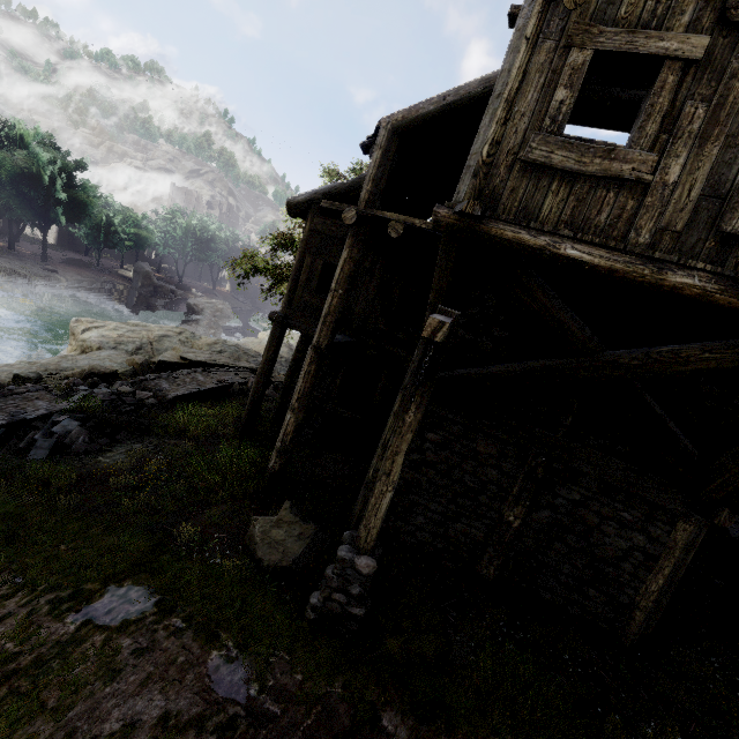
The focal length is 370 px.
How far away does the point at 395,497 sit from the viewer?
7410 millimetres

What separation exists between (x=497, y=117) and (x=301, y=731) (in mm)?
7055

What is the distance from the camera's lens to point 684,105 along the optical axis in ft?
12.5

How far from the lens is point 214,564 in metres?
5.99

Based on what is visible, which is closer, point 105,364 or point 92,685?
point 92,685

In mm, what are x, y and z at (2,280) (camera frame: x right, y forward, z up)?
(-31176, 31422, 7610)

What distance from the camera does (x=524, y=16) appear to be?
420cm

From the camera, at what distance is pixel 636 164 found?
12.9 feet

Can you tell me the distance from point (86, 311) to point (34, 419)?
1196 inches

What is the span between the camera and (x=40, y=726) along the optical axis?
3393mm

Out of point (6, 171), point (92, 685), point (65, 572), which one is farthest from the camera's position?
point (6, 171)

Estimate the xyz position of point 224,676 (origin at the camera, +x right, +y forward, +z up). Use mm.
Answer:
(-1639, 4180, -3468)

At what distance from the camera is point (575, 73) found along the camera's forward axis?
160 inches

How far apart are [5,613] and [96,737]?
80.6 inches

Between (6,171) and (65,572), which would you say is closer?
(65,572)

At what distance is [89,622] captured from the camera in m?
4.44

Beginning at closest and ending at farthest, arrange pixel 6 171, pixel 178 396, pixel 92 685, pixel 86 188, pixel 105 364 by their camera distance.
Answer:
pixel 92 685 < pixel 178 396 < pixel 105 364 < pixel 6 171 < pixel 86 188

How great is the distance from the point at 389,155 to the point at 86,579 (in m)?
8.30

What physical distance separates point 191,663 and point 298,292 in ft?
28.1

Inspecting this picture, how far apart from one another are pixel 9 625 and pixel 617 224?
8227mm

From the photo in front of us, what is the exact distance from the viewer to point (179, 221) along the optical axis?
55906 millimetres

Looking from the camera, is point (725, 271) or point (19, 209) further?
point (19, 209)

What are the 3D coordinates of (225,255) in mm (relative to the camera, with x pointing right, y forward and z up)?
(-25970, 66750, 20546)
